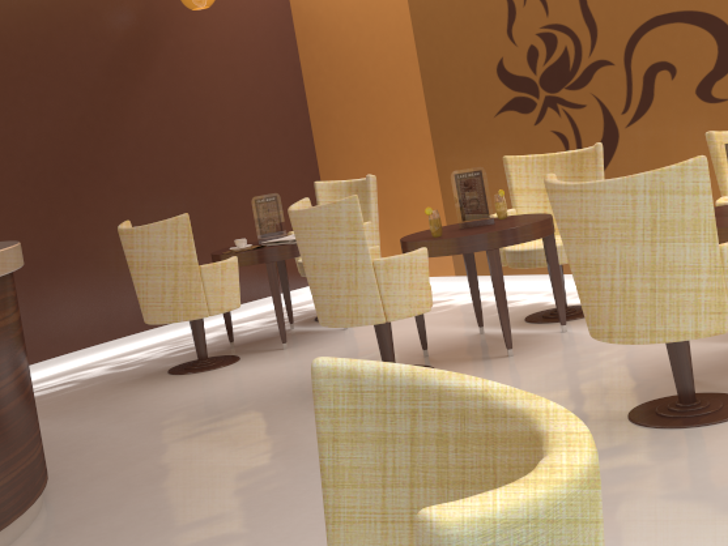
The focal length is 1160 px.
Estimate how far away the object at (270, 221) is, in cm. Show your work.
Opposite edges: (265, 194), (272, 240)
True size: about 32.7 cm
Size in the image = sqrt((272 - 265)^2 + (240 - 194)^2) = 47 px
Distance from the camera = focal length * true size / size in the image = 1160 * 32.7 / 47 = 807.1 cm
